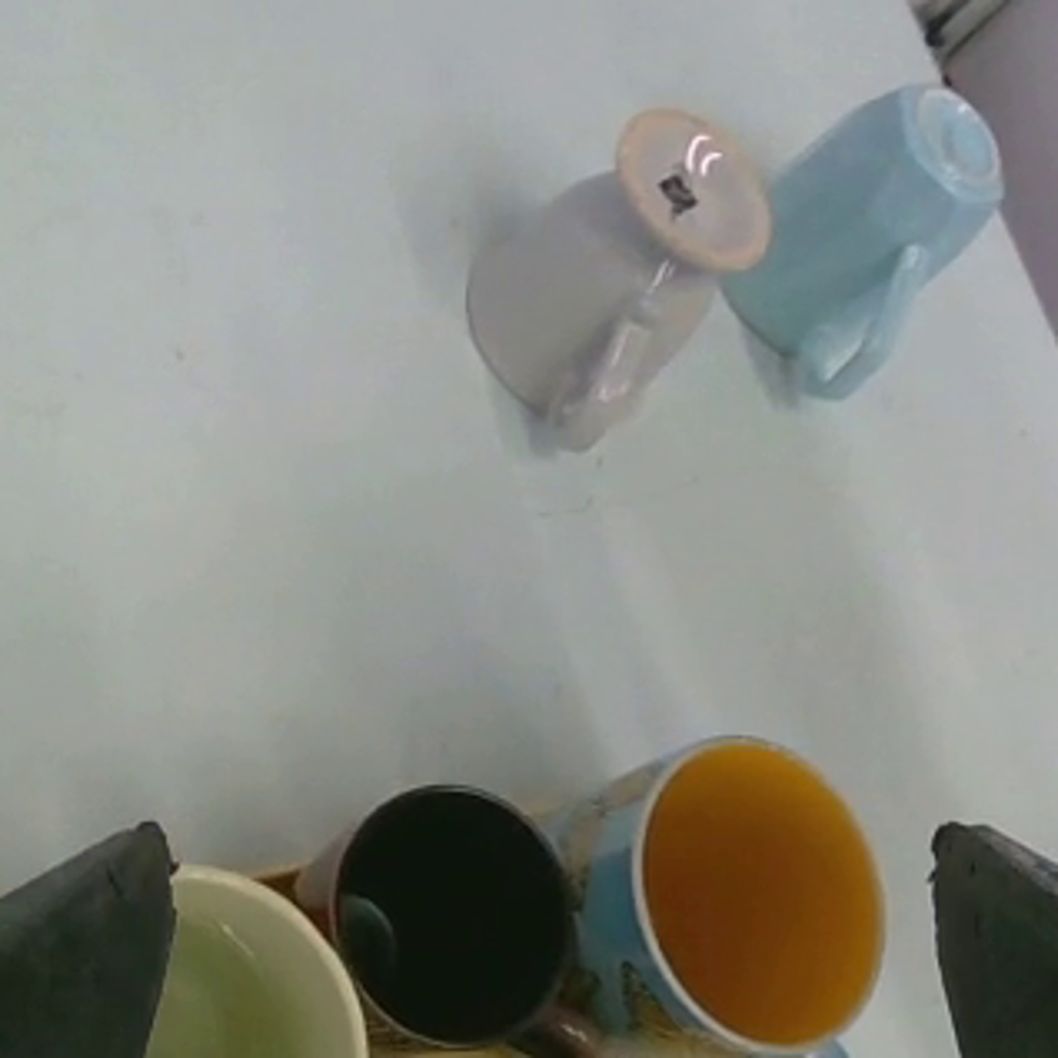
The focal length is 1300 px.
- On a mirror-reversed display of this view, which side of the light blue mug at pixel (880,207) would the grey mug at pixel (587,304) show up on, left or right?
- Right.
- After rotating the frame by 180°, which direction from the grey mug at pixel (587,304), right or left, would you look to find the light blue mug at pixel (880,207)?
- Left.
